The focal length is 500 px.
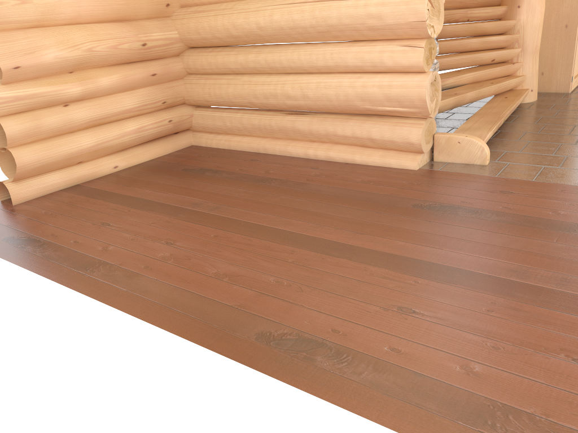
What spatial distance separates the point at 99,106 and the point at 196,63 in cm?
130

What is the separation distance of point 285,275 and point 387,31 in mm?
2611

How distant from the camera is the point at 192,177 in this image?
16.9ft

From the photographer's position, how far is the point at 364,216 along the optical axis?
382cm

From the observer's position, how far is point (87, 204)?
4.65 m

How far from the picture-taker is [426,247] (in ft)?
10.7

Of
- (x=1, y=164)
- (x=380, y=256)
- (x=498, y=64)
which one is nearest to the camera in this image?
(x=380, y=256)

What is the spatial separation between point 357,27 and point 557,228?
8.17 ft

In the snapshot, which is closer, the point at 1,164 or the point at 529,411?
the point at 529,411

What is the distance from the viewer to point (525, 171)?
4.46 meters

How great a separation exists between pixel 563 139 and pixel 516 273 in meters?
3.07

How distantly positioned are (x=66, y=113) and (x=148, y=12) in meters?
1.56

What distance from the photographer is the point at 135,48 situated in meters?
5.49

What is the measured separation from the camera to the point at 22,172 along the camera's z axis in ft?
15.7

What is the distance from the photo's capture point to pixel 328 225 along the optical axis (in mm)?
3726

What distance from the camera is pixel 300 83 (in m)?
5.22

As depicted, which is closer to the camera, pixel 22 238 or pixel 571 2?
pixel 22 238

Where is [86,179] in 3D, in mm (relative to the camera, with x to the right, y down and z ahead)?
(-2165, -395, 5341)

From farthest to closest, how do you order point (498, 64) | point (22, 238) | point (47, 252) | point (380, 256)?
point (498, 64) > point (22, 238) > point (47, 252) > point (380, 256)

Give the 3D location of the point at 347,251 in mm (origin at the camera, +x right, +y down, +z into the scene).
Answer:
(390, 233, 3309)

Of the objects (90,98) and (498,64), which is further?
(498,64)

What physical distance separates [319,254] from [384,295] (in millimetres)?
643

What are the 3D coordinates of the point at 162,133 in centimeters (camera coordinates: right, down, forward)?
(-154, -101, 606)
